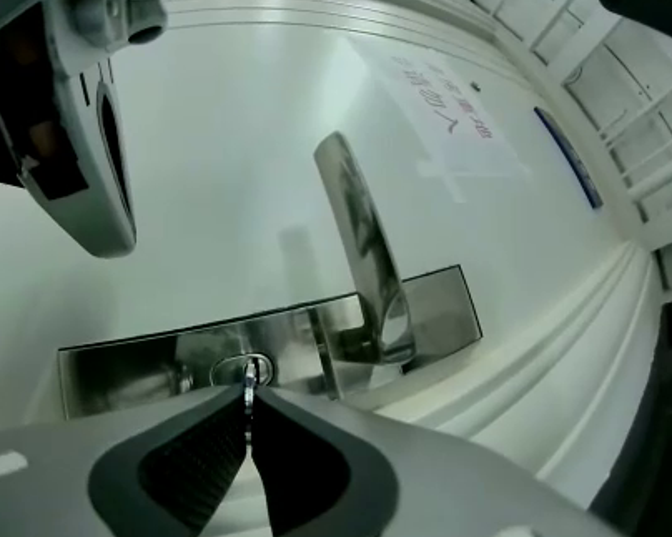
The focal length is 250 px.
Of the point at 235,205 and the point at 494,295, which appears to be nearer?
the point at 235,205

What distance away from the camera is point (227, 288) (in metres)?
0.157

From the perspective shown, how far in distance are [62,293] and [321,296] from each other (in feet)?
0.623

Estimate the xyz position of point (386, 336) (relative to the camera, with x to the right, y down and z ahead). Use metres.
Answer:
(0.025, 0.032, 0.120)

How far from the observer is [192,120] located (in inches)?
7.51

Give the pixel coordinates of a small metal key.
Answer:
(250, 381)

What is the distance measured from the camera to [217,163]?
18.5 cm

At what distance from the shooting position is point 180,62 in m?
0.212

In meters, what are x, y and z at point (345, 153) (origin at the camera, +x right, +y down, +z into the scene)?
(0.007, -0.064, 0.137)

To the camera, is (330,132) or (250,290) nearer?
(250,290)

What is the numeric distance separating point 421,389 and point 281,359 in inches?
4.24

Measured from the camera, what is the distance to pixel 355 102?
27.4 centimetres

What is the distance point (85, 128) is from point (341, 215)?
12.5cm

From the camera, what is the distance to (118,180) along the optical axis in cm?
8.9

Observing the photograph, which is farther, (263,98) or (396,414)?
(263,98)

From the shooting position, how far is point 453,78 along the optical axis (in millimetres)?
407

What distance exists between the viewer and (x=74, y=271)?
0.378 feet

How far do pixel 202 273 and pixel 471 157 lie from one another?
1.150ft
